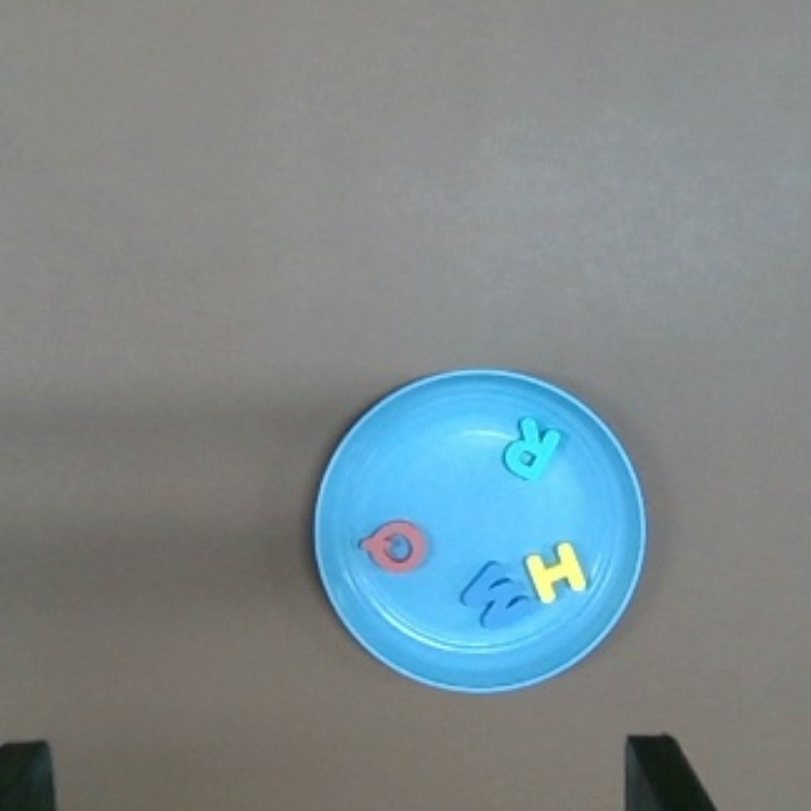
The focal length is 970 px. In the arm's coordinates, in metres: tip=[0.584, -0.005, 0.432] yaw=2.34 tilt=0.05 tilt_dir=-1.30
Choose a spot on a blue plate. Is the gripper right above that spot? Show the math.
Blue plate: pixel (481, 506)
Where the gripper would land: (413, 432)
Gap right in the picture ≈ 0.042 m
Gap up in the picture ≈ -0.046 m
Picture right, in the arm's axes = (cos(yaw), sin(yaw)) = (cos(2.34), sin(2.34)) = (-0.696, 0.718)
Picture up, in the arm's axes = (-sin(yaw), cos(yaw)) = (-0.718, -0.696)
Move = gap right × picture right + gap up × picture up = 0.042 × (-0.696, 0.718) + (-0.046) × (-0.718, -0.696) = (0.004, 0.062) m
New position = tip + move = (0.584, -0.005) + (0.004, 0.062) = (0.588, 0.057) m
Distance to move = √(0.004² + 0.062²) = 0.062 m
Lined up (within 0.02 m)? 0.062 ≥ 0.02, so no
